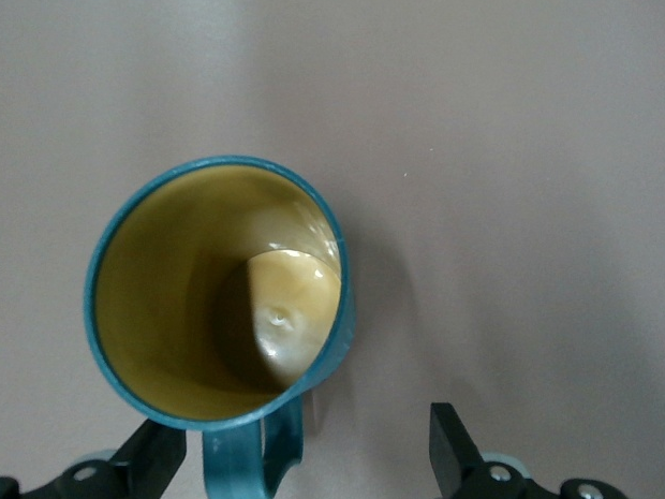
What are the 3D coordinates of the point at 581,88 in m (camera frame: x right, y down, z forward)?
(0.141, -0.091, 0.232)

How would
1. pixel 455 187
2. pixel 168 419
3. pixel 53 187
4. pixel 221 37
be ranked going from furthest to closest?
pixel 221 37, pixel 53 187, pixel 455 187, pixel 168 419

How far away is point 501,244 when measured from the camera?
211 mm

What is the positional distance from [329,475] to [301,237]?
0.109 meters

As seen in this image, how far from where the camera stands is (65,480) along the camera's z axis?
0.101 meters

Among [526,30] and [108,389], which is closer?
[108,389]

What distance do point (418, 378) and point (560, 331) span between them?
0.072 m

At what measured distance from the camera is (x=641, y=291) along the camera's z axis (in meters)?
0.198

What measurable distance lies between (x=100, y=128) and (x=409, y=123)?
7.39 inches

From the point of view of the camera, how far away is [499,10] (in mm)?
253

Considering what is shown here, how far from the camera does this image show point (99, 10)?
284mm

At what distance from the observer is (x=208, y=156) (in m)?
0.242

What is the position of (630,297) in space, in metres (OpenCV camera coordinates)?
(0.144, 0.023, 0.198)

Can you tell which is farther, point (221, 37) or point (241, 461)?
point (221, 37)

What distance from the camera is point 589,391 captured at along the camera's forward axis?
0.188 metres

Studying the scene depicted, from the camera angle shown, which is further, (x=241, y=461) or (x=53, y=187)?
(x=53, y=187)

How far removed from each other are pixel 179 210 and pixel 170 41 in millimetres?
178

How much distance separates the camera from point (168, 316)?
16.2cm

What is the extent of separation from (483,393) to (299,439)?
87mm

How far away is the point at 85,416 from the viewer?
20.6 centimetres

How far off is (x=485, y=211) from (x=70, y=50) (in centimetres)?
28.4

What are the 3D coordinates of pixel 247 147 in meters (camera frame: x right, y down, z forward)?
(-0.049, -0.059, 0.242)

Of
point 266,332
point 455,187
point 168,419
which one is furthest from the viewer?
point 455,187
